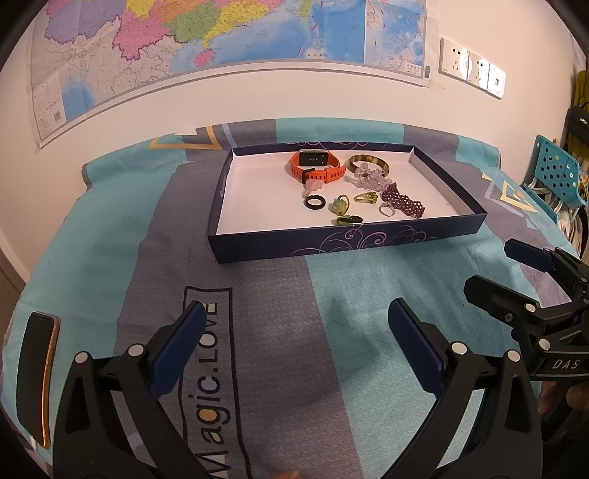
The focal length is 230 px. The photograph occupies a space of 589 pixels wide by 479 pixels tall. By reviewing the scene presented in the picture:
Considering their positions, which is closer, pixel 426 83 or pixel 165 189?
pixel 165 189

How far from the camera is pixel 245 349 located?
0.446 feet

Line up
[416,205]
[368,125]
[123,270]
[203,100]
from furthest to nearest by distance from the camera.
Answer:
1. [368,125]
2. [203,100]
3. [416,205]
4. [123,270]

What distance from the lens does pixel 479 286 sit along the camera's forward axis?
0.102 m

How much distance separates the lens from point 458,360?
55 millimetres

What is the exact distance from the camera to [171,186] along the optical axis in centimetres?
28.0

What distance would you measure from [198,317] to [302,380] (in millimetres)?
76

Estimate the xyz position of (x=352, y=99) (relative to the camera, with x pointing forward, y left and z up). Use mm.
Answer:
(357, -104, 257)

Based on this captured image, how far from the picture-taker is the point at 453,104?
0.359 meters

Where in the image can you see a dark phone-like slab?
(37, 376)

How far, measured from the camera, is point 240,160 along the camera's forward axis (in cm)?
31.0

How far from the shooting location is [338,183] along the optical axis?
0.281 meters

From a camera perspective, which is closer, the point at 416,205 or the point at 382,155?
the point at 416,205

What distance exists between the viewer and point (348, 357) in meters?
0.132

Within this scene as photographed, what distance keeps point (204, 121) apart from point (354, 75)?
286 mm

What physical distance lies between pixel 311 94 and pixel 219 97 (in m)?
0.163

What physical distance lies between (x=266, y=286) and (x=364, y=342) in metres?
0.086

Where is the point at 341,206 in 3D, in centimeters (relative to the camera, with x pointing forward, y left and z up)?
(22.9, -4.6, 3.2)
